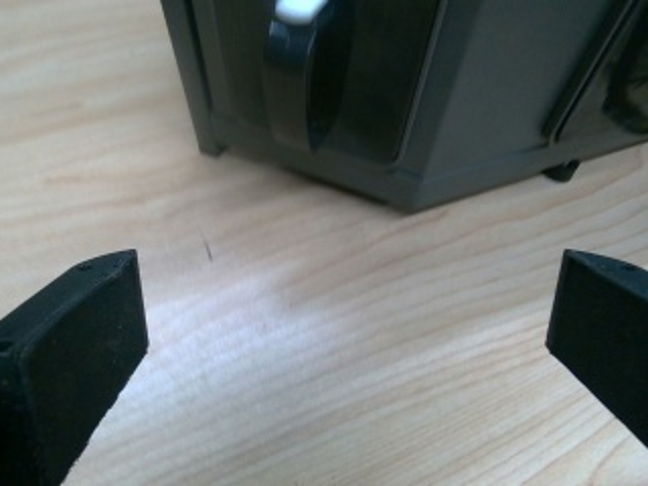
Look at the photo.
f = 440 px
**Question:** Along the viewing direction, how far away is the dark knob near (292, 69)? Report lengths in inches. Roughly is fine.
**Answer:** 5 inches or so.

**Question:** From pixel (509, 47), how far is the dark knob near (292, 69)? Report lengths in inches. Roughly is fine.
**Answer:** My estimate is 3 inches.

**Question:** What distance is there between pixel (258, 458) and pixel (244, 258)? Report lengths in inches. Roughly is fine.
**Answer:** Straight line: 3 inches.

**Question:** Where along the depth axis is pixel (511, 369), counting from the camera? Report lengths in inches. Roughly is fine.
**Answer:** Roughly 7 inches.

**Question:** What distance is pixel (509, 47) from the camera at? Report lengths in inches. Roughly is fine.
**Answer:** The depth is 6 inches.

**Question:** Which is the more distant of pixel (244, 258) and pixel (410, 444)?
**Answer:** Pixel (244, 258) is the farther one.

